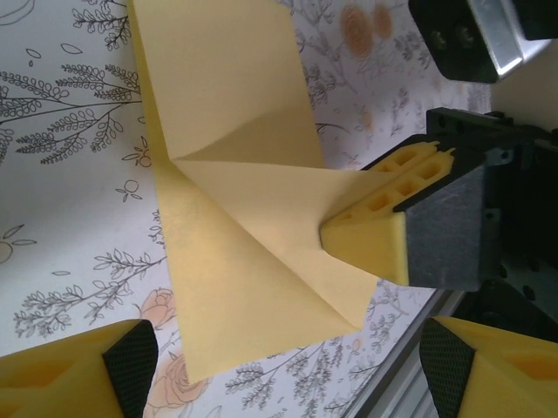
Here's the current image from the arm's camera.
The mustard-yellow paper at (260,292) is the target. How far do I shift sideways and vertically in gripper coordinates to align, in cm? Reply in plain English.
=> You'd move 1.4 cm to the left and 4.8 cm down.
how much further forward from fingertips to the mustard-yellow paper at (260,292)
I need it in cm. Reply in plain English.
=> Approx. 7.5 cm.
